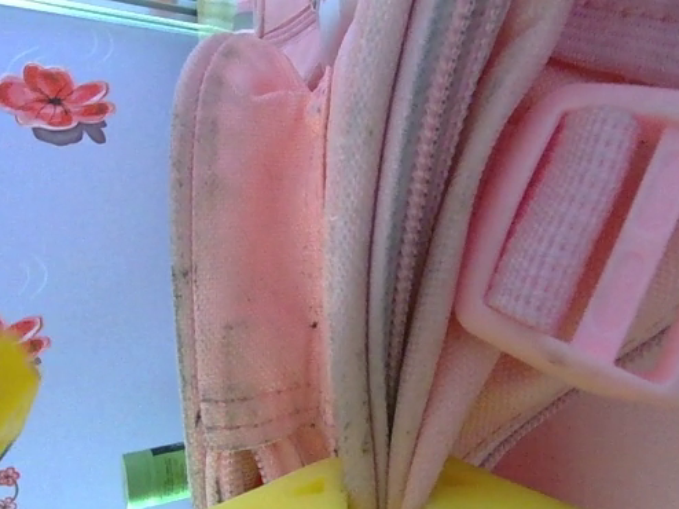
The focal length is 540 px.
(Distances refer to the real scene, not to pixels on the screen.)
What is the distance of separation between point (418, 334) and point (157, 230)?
2.083 feet

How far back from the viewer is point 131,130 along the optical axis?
652mm

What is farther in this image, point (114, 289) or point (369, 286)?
point (114, 289)

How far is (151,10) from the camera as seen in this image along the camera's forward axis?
651 mm

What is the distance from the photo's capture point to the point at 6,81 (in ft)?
1.960

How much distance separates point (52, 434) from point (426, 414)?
64.8 centimetres

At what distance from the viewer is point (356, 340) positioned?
0.071m

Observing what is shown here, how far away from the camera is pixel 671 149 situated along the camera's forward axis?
64mm

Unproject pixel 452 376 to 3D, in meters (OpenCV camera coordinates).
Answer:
(0.016, 0.017, 0.073)

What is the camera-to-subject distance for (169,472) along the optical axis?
1.583 feet

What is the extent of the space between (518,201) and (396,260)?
1.8 centimetres

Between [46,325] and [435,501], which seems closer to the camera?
[435,501]

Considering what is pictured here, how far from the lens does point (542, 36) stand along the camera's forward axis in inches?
2.64

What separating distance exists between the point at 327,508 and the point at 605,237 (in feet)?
0.168

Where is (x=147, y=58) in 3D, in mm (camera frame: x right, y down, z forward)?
(-230, -235, 663)

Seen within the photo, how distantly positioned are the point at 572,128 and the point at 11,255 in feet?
2.131

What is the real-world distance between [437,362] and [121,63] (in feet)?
2.233

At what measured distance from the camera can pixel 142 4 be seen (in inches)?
25.38

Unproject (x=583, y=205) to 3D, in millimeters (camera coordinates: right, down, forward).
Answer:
(31, -6, 67)

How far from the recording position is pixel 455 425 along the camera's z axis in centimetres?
7.2

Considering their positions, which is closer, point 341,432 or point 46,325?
point 341,432
